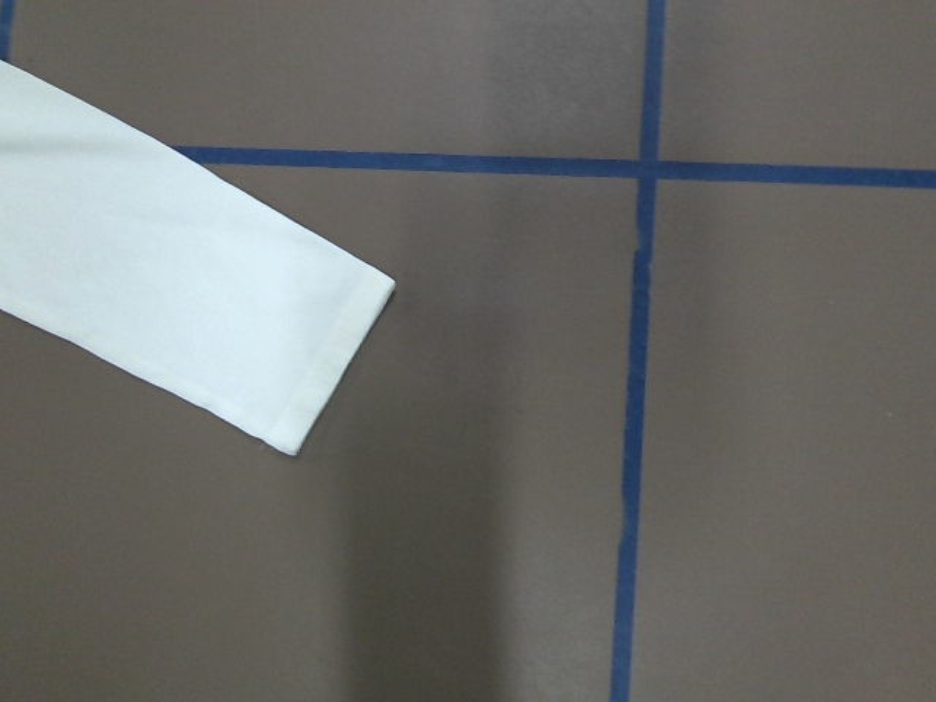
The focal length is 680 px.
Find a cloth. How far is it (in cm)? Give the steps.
Position in the image: (138, 256)
Endpoints: (102, 357), (201, 166)
Size in pixels = √((201 - 102)² + (357 - 166)²) = 215 px
Actual size ≈ 12.7 cm
Depth = focal length · actual size / size in pixels = 680 · 12.7 / 215 = 40.2 cm
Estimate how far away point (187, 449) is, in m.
0.391
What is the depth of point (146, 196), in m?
0.404
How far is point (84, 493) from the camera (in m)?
0.396
